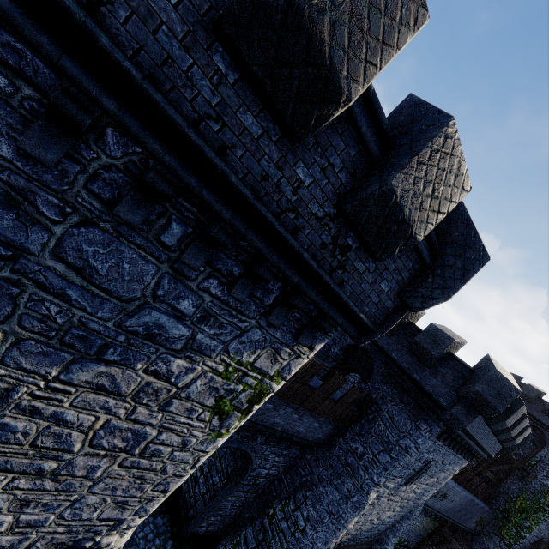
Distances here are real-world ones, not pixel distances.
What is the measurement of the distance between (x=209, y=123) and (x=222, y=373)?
4.44m

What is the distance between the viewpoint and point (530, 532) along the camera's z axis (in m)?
25.8

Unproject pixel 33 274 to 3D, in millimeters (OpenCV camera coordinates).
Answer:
(-3010, 5, 3434)

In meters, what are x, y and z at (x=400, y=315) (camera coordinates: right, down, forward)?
(2.70, 0.87, 5.89)

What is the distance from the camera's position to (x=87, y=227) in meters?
3.42

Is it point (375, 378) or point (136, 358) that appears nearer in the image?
point (136, 358)

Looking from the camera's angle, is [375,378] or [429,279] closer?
[429,279]

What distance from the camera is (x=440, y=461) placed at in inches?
601

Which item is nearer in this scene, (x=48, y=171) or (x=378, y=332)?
(x=48, y=171)

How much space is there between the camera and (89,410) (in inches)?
185

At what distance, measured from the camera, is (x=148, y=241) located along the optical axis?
149 inches

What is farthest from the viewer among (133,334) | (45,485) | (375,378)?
(375,378)

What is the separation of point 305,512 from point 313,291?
14.2 metres

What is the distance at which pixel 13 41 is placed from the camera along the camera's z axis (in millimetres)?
2510

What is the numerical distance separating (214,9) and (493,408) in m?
15.4

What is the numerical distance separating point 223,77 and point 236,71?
15 cm

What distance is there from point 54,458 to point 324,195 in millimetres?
6457

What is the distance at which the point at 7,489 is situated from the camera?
4.79 metres

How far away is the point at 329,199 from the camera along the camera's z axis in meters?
4.02

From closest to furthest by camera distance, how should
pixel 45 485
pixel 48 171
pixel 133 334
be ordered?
pixel 48 171 < pixel 133 334 < pixel 45 485

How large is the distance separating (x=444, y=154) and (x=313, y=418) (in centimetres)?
1274

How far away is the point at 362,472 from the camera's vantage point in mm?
13250

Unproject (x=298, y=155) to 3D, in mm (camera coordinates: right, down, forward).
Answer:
(315, -1532, 3539)
